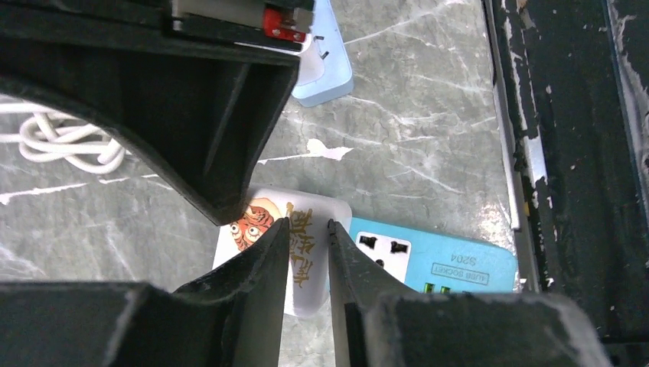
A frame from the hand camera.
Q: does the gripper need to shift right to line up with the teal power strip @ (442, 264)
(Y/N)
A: Y
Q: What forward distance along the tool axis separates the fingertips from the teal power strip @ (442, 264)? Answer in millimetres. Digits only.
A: 9
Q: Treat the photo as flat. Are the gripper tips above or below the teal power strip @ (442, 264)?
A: above
